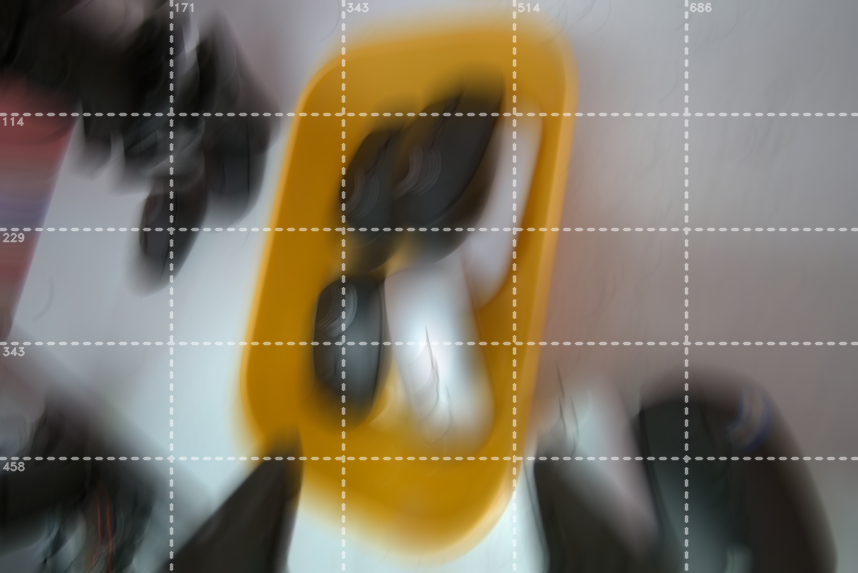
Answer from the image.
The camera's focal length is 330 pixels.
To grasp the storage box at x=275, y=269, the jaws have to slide left.
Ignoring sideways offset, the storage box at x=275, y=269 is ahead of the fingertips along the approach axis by 0.129 m.
